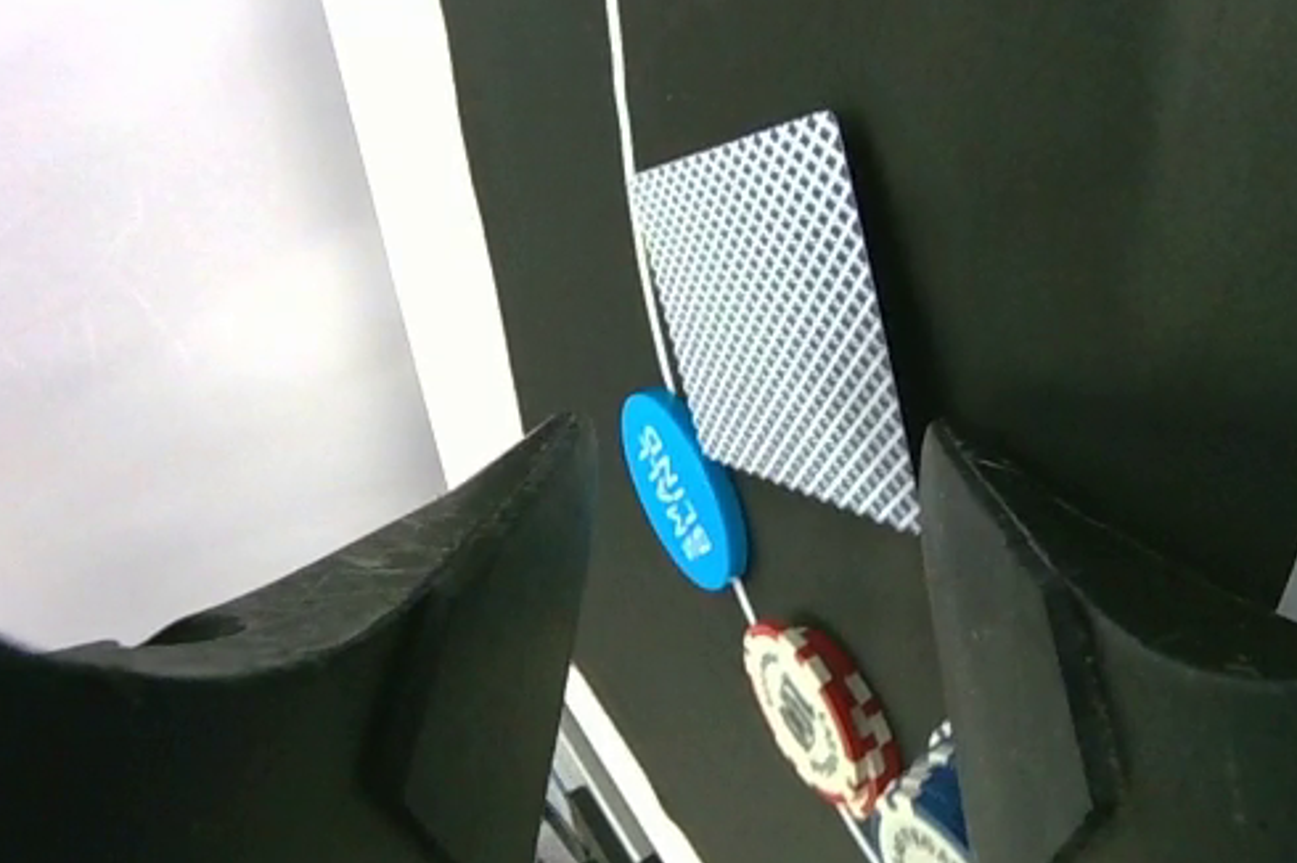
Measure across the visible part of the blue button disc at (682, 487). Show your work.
Actual size ≈ 5.0 cm
Opposite edges: (630, 398), (737, 581)
Size in the image = √((737 - 630)² + (581 - 398)²) = 212 px
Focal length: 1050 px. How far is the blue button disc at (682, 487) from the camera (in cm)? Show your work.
Depth = focal length · actual size / size in the image = 1050 · 5.0 / 212 = 24.8 cm
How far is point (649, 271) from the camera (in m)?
0.229
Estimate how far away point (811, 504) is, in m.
0.199
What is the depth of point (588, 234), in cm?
25.2
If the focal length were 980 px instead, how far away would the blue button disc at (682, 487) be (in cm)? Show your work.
Depth = focal length · actual size / size in the image = 980 · 5.0 / 212 = 23.1 cm
